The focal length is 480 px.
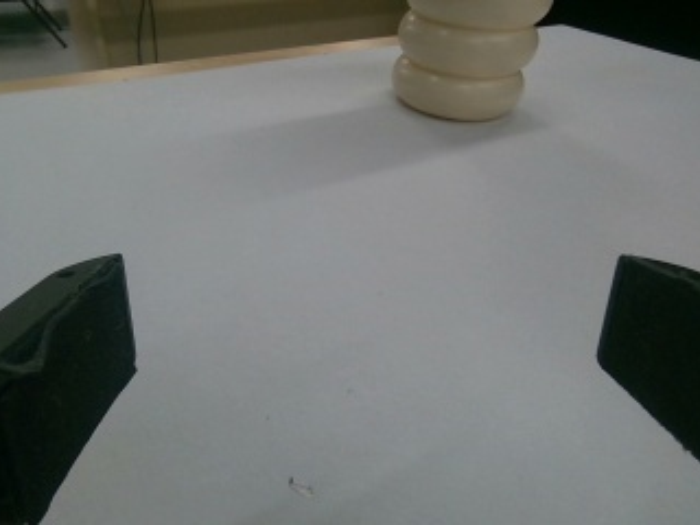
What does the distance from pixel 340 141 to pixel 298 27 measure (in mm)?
1486

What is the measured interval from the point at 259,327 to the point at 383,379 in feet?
0.172

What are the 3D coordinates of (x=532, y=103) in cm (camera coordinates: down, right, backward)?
(-13.6, 15.5, -41.7)

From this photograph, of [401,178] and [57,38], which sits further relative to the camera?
[57,38]

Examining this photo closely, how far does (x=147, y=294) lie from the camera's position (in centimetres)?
19.2

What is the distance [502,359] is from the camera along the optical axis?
0.610ft

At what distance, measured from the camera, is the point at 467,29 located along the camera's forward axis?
1.084 ft

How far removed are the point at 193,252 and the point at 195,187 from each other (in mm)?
62

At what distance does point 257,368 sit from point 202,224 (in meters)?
0.096

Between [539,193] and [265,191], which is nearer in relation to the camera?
[265,191]

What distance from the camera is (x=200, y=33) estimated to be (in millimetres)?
1452

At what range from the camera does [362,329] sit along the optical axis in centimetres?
19.0

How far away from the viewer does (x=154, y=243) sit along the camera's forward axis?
21.9 centimetres

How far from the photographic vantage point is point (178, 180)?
0.876 ft

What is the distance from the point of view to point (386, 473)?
14.4 cm

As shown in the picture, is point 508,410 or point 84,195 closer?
point 508,410

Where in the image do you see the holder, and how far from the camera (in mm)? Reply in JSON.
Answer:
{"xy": [467, 57], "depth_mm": 338}

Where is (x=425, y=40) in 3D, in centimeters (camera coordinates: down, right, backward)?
(-15.9, 5.3, -34.3)
